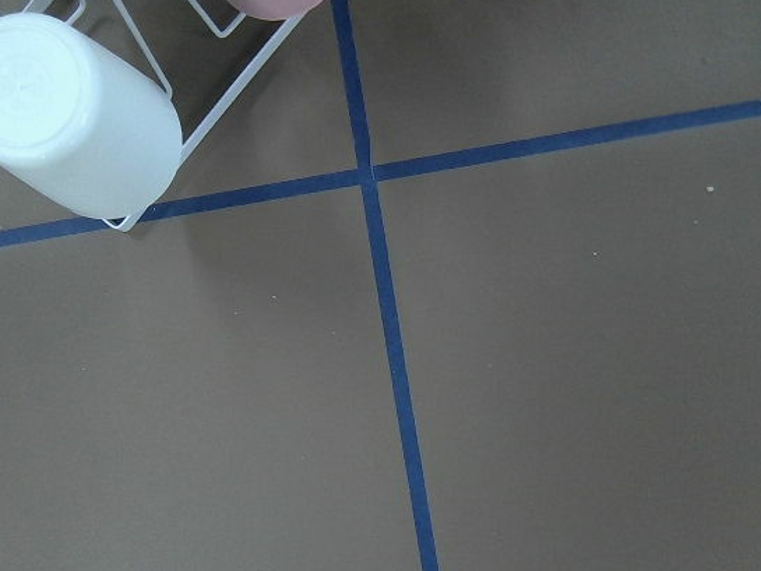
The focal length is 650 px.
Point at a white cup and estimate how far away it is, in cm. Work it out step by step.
Pixel: (52, 105)
Edge pixels: (23, 181), (109, 52)
Size in pixels = √((109 - 23)² + (181 - 52)²) = 155 px
True size ≈ 6.0 cm
Distance = focal length × true size / size in pixels = 650 × 6.0 / 155 = 25.2 cm
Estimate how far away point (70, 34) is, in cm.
23.5
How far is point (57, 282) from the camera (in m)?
0.40
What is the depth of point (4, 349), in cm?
40.2
